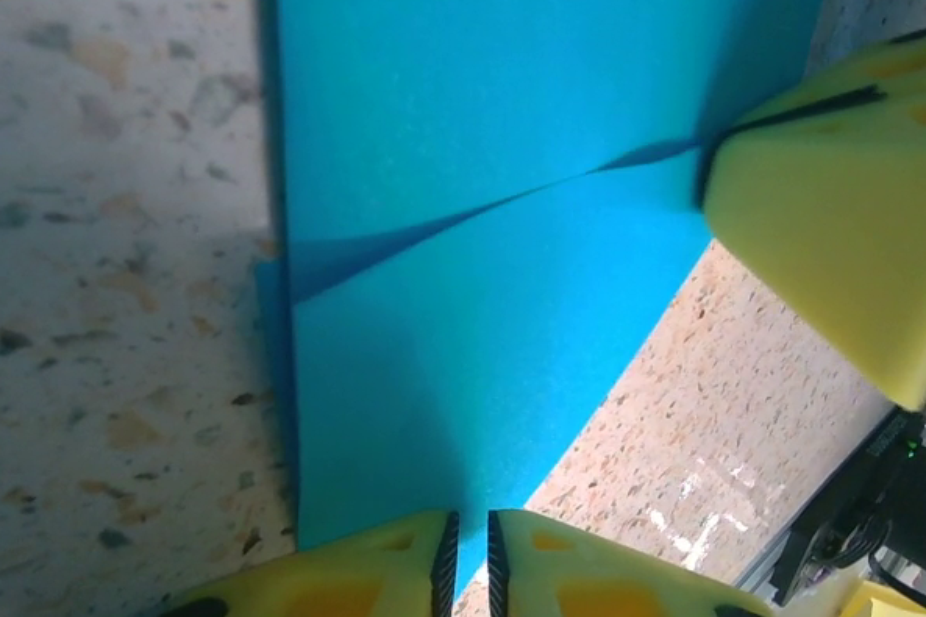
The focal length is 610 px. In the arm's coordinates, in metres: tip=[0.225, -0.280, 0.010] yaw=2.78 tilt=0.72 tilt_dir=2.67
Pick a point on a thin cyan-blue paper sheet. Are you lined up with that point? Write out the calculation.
Thin cyan-blue paper sheet: pixel (458, 78)
Where the gripper would land if it went straight down: (459, 527)
Error right in the image ≈ 0.000 m
Error up in the image ≈ 0.065 m
Image right, in the arm's axes = (cos(yaw), sin(yaw)) = (cos(2.78), sin(2.78)) = (-0.935, 0.354)
Image up, in the arm's axes = (-sin(yaw), cos(yaw)) = (-0.354, -0.935)
Move = error right × image right + error up × image up = 0.000 × (-0.935, 0.354) + 0.065 × (-0.354, -0.935) = (-0.023, -0.061) m
New position = tip + move = (0.225, -0.280) + (-0.023, -0.061) = (0.202, -0.341) m
Distance to move = √((-0.023)² + (-0.061)²) = 0.065 m
Lined up (within 0.02 m)? 0.065 ≥ 0.02, so no
